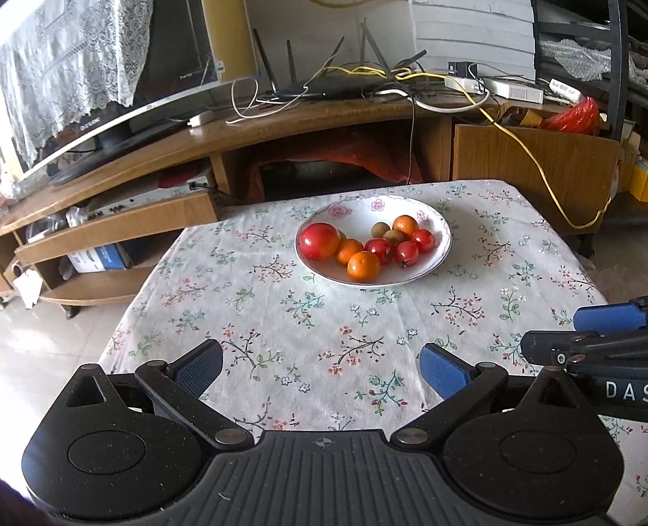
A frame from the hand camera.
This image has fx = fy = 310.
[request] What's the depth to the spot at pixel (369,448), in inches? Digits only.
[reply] 2
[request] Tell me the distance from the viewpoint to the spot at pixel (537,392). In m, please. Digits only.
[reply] 0.07
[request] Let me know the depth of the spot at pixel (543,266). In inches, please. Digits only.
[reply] 12
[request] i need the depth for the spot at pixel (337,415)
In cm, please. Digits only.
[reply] 22
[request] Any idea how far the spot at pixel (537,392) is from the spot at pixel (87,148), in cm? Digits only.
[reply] 115
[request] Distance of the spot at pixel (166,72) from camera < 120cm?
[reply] Yes.
